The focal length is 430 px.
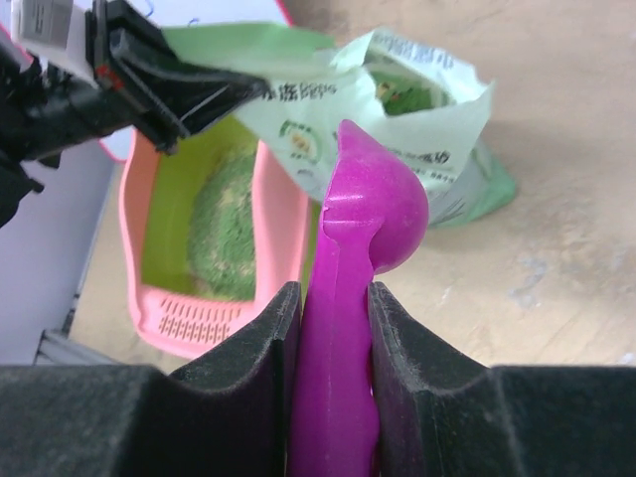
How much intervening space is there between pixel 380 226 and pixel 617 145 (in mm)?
422

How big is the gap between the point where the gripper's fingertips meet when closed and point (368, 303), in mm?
23

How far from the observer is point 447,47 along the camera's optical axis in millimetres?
567

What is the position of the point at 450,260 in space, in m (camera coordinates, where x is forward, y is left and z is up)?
(0.509, -0.159, -0.027)

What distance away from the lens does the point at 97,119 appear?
0.334 m

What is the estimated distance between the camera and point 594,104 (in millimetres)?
466

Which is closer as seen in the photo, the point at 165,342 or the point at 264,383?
the point at 264,383

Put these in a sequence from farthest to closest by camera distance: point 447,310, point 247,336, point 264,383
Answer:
point 447,310
point 247,336
point 264,383

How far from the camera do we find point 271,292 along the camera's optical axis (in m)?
0.497

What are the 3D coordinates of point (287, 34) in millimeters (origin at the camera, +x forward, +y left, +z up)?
(306, 21, 143)

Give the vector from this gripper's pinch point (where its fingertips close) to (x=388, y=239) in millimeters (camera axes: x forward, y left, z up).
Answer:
(18, -21, 17)

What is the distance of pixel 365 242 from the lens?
15.4 centimetres

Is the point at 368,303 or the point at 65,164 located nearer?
the point at 368,303

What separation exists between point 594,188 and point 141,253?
589 millimetres

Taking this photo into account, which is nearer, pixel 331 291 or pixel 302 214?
pixel 331 291

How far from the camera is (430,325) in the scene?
1.657 ft

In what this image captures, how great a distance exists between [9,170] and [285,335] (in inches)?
13.14

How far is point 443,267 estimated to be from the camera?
1.678ft

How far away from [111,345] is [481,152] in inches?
26.68

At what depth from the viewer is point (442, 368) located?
0.244 ft

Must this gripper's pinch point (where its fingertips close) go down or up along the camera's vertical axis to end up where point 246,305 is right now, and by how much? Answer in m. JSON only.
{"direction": "down", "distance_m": 0.065}

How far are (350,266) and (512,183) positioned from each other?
399mm

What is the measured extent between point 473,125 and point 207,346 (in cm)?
40.7

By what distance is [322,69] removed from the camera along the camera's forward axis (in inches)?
13.18

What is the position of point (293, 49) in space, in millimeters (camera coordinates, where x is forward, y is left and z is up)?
(316, 17, 137)

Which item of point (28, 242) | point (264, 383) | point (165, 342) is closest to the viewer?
point (264, 383)

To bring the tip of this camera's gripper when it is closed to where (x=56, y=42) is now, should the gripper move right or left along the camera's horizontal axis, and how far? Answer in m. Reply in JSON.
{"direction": "left", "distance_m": 0.160}
